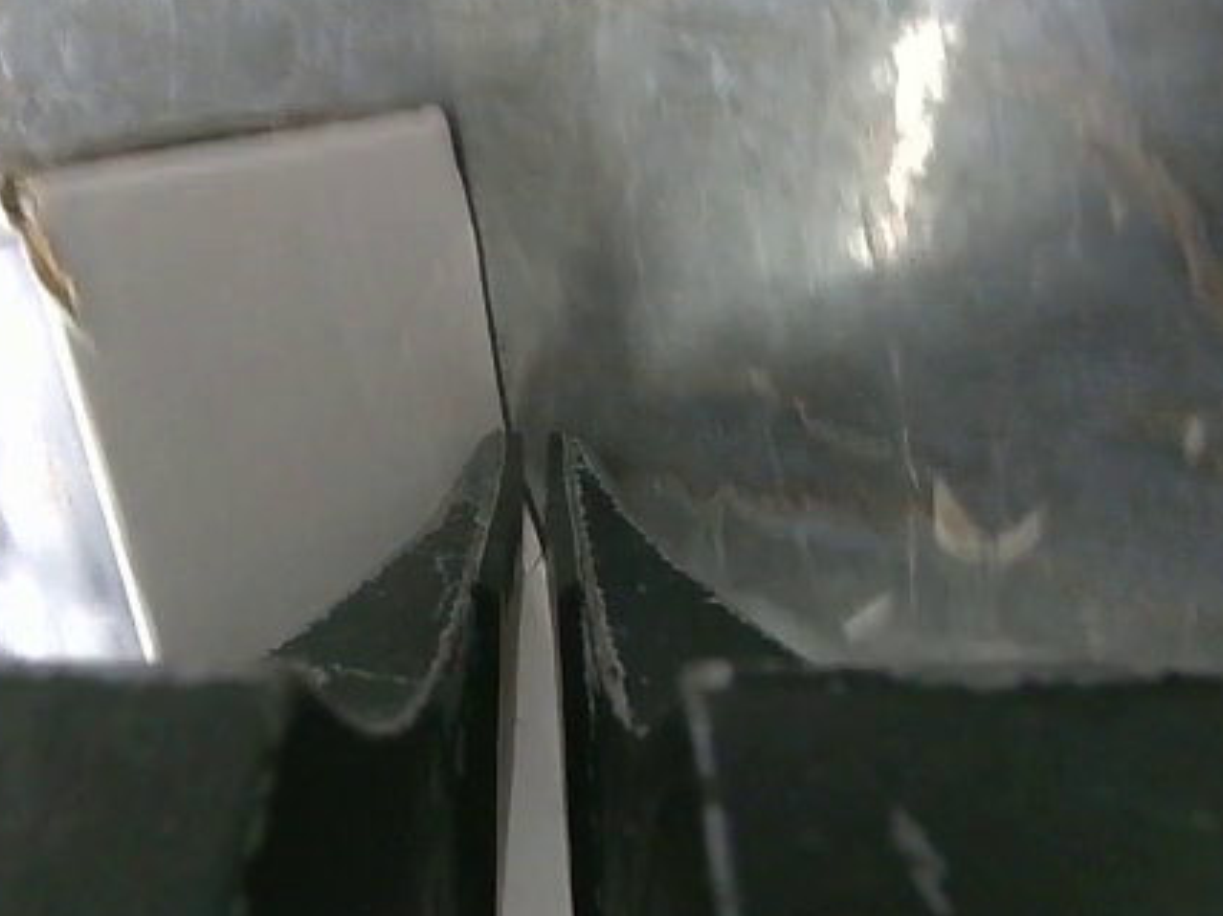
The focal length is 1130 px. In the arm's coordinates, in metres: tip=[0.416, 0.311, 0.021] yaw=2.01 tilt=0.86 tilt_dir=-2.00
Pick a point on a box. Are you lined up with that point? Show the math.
Box: at (124, 403)
Going straight down, the gripper lands at: (560, 450)
Error right in the image ≈ -0.010 m
Error up in the image ≈ 0.021 m
Image right, in the arm's axes = (cos(yaw), sin(yaw)) = (cos(2.01), sin(2.01)) = (-0.425, 0.905)
Image up, in the arm's axes = (-sin(yaw), cos(yaw)) = (-0.905, -0.425)
Move = error right × image right + error up × image up = -0.010 × (-0.425, 0.905) + 0.021 × (-0.905, -0.425) = (-0.015, -0.018) m
New position = tip + move = (0.416, 0.311) + (-0.015, -0.018) = (0.401, 0.293) m
Length of the move = √((-0.015)² + (-0.018)²) = 0.023 m
Lined up (within 0.02 m)? 0.023 ≥ 0.02, so no
